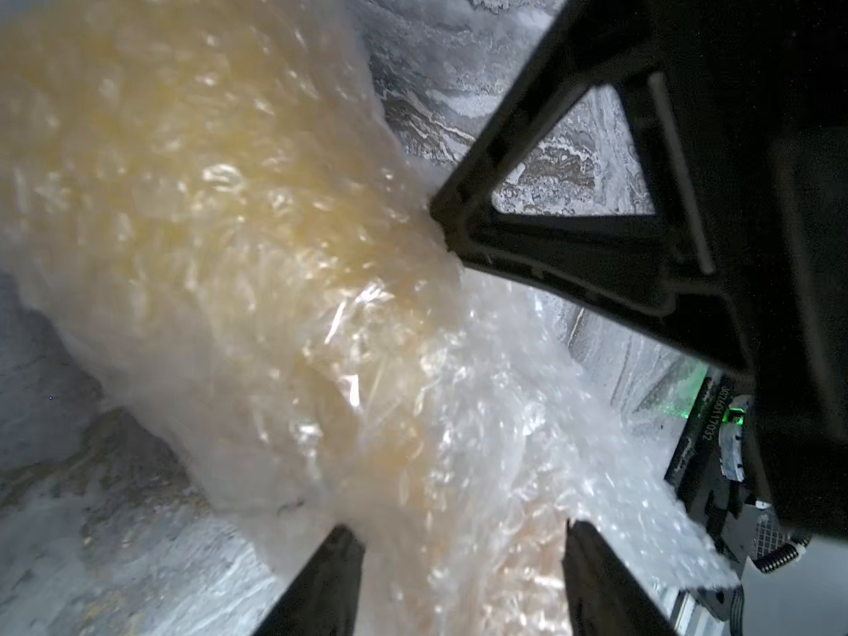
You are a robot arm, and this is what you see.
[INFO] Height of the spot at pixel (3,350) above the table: 0.0 inches.
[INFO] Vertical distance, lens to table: 6.6 inches.
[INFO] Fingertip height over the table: 3.2 inches.
